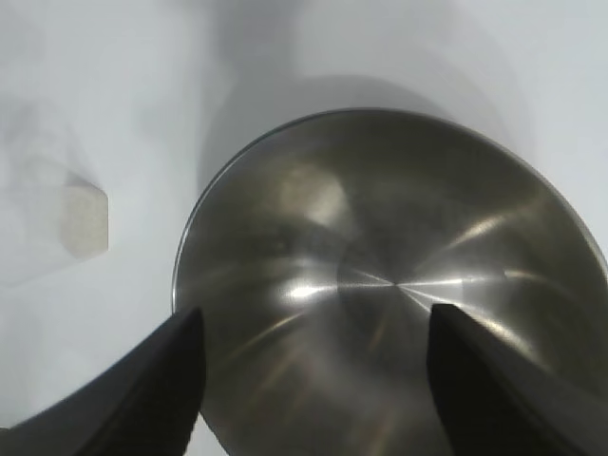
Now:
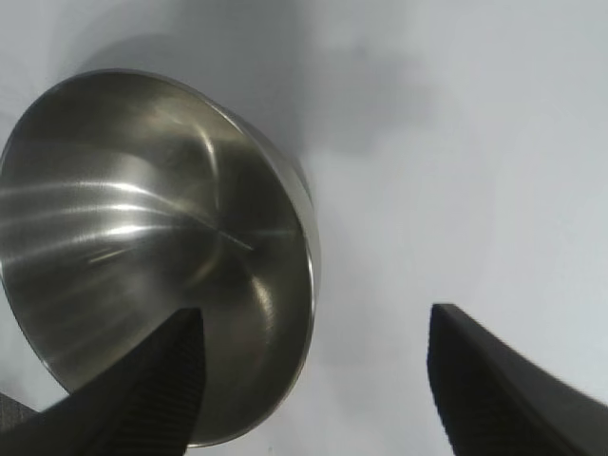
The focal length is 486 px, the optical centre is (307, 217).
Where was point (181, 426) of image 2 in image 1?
on the gripper
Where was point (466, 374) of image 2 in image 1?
on the gripper
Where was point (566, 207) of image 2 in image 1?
out of view
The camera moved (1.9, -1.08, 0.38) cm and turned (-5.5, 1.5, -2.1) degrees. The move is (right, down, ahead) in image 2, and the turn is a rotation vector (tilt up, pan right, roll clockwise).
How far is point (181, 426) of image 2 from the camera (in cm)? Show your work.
Match in image 1: it moves with the camera, so can't triangulate
Depth by eye ~ 10.3 cm
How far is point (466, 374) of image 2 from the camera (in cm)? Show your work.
Match in image 1: it moves with the camera, so can't triangulate
Depth by eye ~ 9.6 cm
